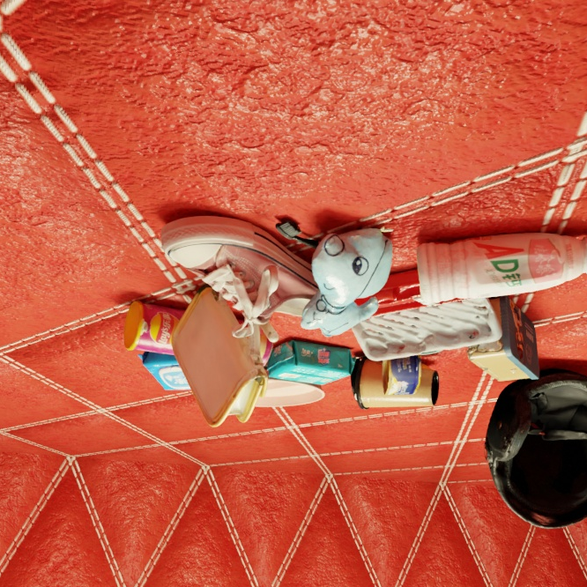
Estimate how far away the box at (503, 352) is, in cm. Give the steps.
Opposite edges: (503, 296), (503, 381)
True size across the line of sight ≈ 11.9 cm
Apparent size = 381 − 296 = 85 px
Focal length ≈ 810 px
Depth = focal length × true size ÷ apparent size = 810 × 11.9 ÷ 85 = 113.4 cm
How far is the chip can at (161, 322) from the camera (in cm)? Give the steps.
Opposite edges: (125, 324), (270, 350)
True size across the line of sight ≈ 21.7 cm
Apparent size = √((270 − 125)² + (350 − 324)²) = 147 px
Depth = focal length × true size ÷ apparent size = 810 × 21.7 ÷ 147 = 119.6 cm
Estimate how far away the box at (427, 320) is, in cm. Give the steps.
Opposite edges: (352, 332), (493, 308)
True size across the line of sight ≈ 18.7 cm
Apparent size = √((493 − 352)² + (332 − 308)²) = 143 px
Depth = focal length × true size ÷ apparent size = 810 × 18.7 ÷ 143 = 105.9 cm
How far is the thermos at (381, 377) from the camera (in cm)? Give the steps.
Opposite edges: (351, 383), (438, 380)
True size across the line of sight ≈ 14.8 cm
Apparent size = √((438 − 351)² + (383 − 380)²) = 87 px
Depth = focal length × true size ÷ apparent size = 810 × 14.8 ÷ 87 = 137.8 cm
